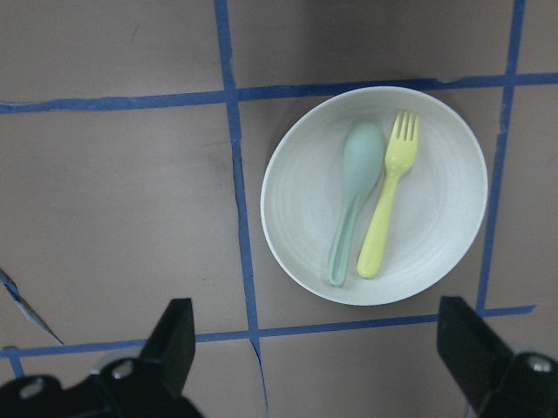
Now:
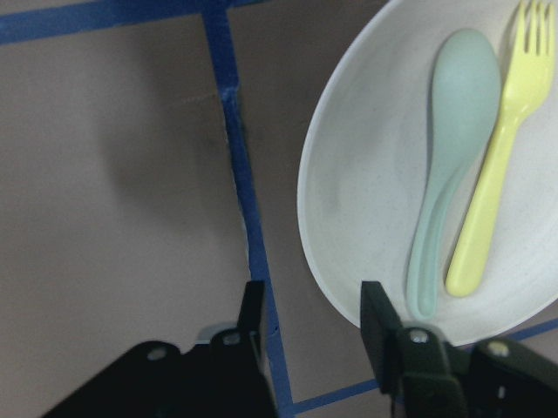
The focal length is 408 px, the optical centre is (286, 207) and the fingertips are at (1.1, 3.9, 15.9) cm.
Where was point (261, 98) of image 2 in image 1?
[252, 146]
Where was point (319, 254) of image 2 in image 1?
[276, 235]
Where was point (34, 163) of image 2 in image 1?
[138, 164]
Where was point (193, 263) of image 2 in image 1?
[208, 228]
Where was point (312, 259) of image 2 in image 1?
[269, 234]
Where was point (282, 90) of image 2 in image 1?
[263, 143]
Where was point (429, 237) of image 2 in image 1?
[343, 236]
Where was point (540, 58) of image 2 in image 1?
[407, 142]
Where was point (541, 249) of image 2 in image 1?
[424, 257]
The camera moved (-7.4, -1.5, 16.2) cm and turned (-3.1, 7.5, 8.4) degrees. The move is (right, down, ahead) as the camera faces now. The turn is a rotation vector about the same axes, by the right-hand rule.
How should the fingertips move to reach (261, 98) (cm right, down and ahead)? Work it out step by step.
Same point in image 1: (252, 146)
Lens distortion: small
Without the rotation = (252, 146) rotated by (3.1, -7.5, -8.4) degrees = (186, 132)
Parallax in x = 186 - 261 = -75 px
Pixels from centre = 186 - 286 = -100 px
Depth = (focal length * move right - pixels from centre * move ahead) / parallax = (408 * (-7.4) - (-100) * 16.2) / (-75) = (-3019.2 - (-1620)) / (-75) = -1399.2 / (-75) = 18.7 cm
Right of the camera = (x - centre x) * depth / focal length = (261 - 286) * 18.7 / 408 = -1.1 cm
Down from the camera = (y - centre y) * depth / focal length = (98 - 207) * 18.7 / 408 = -5.0 cm
Offset = (right, down, depth) - fingertips = (-1.1, -5.0, 18.7) - (1.1, 3.9, 15.9) = (-2.2, -8.9, 2.8) cm
Would the fingertips close on that exact spot? no
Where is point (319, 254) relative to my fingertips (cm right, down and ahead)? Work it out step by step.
Same point in image 1: (276, 235)
Lens distortion: small
Without the rotation = (276, 235) rotated by (3.1, -7.5, -8.4) degrees = (225, 218)
Parallax in x = 225 - 319 = -94 px
Pixels from centre = 225 - 286 = -61 px
Depth = (focal length * move right - pixels from centre * move ahead) / parallax = (408 * (-7.4) - (-61) * 16.2) / (-94) = (-3019.2 - (-988.2)) / (-94) = -2031 / (-94) = 21.6 cm
Right of the camera = (x - centre x) * depth / focal length = (319 - 286) * 21.6 / 408 = 1.7 cm
Down from the camera = (y - centre y) * depth / focal length = (254 - 207) * 21.6 / 408 = 2.5 cm
Offset = (right, down, depth) - fingertips = (1.7, 2.5, 21.6) - (1.1, 3.9, 15.9) = (0.6, -1.4, 5.7) cm
Would the fingertips close on that exact spot? no
